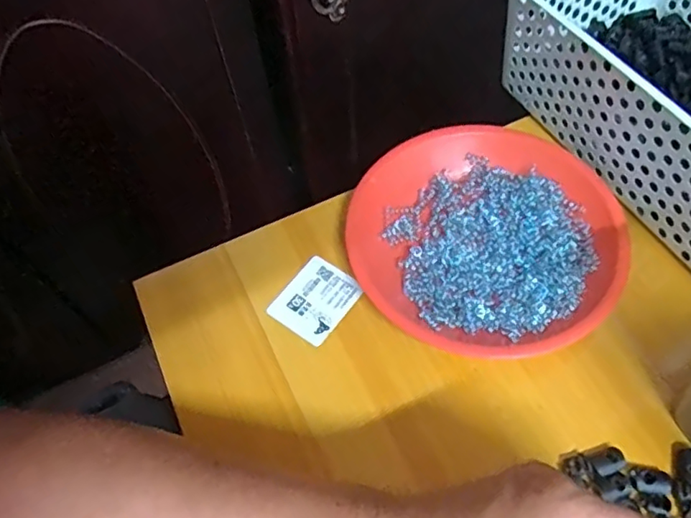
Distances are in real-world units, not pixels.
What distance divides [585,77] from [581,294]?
0.156 meters

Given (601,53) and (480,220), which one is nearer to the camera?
(601,53)

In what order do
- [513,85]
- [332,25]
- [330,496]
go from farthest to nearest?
[332,25], [513,85], [330,496]

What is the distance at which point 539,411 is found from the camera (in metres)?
0.374

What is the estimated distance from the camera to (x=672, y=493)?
0.335 metres

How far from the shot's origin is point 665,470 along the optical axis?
0.348 m

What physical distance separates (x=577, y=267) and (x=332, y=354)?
0.592ft

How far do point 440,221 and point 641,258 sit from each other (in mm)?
159

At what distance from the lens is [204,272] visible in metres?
0.436

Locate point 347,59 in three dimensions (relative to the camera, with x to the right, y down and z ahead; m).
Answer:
(0.002, -0.213, 0.612)

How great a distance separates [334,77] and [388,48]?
0.066 metres

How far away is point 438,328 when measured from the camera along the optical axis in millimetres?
380

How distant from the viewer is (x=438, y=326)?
38.2 cm

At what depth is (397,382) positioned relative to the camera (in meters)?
0.382

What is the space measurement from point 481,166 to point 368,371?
194mm

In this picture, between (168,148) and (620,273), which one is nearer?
(620,273)

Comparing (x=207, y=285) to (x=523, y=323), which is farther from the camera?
(x=207, y=285)

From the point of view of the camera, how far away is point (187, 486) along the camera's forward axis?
0.907ft

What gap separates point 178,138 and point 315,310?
13.93 inches

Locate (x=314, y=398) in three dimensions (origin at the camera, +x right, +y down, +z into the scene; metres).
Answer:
(-0.021, 0.092, 0.380)

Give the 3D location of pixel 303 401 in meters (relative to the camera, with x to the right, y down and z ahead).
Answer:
(-0.028, 0.094, 0.380)

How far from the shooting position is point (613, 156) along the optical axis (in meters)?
0.428

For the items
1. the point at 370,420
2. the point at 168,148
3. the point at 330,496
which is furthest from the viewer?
the point at 168,148
